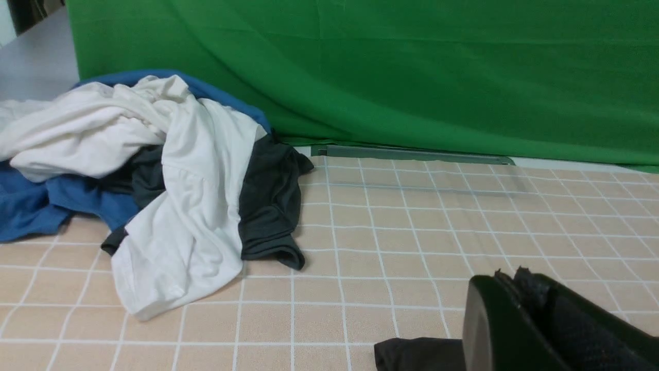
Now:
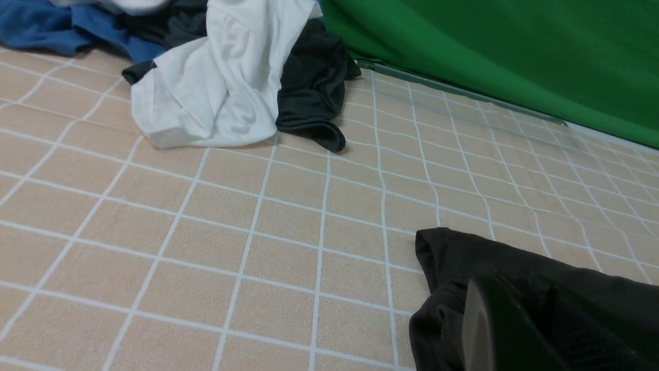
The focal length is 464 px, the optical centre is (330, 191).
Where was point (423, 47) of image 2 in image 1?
[365, 126]
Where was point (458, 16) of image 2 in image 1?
[390, 95]
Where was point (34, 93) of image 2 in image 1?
[31, 288]
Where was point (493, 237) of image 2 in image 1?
[445, 326]
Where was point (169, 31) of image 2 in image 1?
[133, 189]
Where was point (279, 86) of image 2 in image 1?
[238, 219]
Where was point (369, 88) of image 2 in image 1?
[323, 179]
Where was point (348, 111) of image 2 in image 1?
[306, 214]
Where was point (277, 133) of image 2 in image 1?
[244, 265]
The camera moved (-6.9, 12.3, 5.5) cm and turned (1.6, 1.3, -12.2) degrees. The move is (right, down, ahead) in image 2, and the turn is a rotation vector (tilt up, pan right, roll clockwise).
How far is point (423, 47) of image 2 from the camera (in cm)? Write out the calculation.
In image 1: (365, 126)
Lens distortion: small
With the camera's turn undone = (365, 126) rotated by (-1.6, -1.3, 12.2) degrees = (366, 147)
Disparity in y = 147 - 47 = 100 px
Pixels from centre = 147 - 191 = -44 px
Depth = (focal length * move down - pixels from centre * move ahead) / disparity = (464 * 12.3 - (-44) * 5.5) / 100 = (5707.2 - (-242)) / 100 = 5949.2 / 100 = 59.5 cm
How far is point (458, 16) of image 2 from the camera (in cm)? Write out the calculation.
In image 1: (390, 95)
Lens distortion: small
With the camera's turn undone = (390, 95) rotated by (-1.6, -1.3, 12.2) degrees = (397, 122)
Disparity in y = 122 - 16 = 106 px
Pixels from centre = 122 - 191 = -69 px
Depth = (focal length * move down - pixels from centre * move ahead) / disparity = (464 * 12.3 - (-69) * 5.5) / 106 = (5707.2 - (-379.5)) / 106 = 6086.7 / 106 = 57.4 cm
